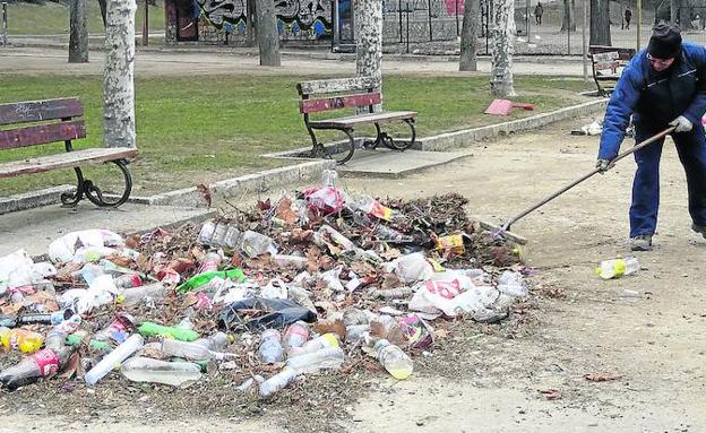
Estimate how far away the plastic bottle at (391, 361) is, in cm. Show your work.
Edges: (375, 341), (410, 376)
Real span ≈ 22.1 cm
Span in the image = √((410 − 375)² + (376 − 341)²) = 49 px
Focal length ≈ 1170 px
Distance from the camera = focal length × real span / span in the image = 1170 × 22.1 / 49 = 527.7 cm
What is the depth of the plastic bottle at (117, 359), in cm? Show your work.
Edges: (85, 382), (142, 336)
Real span ≈ 33.0 cm
Span in the image = √((142 − 85)² + (382 − 336)²) = 73 px
Distance from the camera = focal length × real span / span in the image = 1170 × 33.0 / 73 = 528.9 cm
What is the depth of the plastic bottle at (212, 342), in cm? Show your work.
Edges: (197, 343), (225, 333)
Real span ≈ 14.3 cm
Span in the image = √((225 − 197)² + (343 − 333)²) = 30 px
Distance from the camera = focal length × real span / span in the image = 1170 × 14.3 / 30 = 557.7 cm
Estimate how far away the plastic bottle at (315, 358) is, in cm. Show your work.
Edges: (287, 366), (344, 354)
Real span ≈ 26.2 cm
Span in the image = √((344 − 287)² + (366 − 354)²) = 58 px
Distance from the camera = focal length × real span / span in the image = 1170 × 26.2 / 58 = 528.5 cm
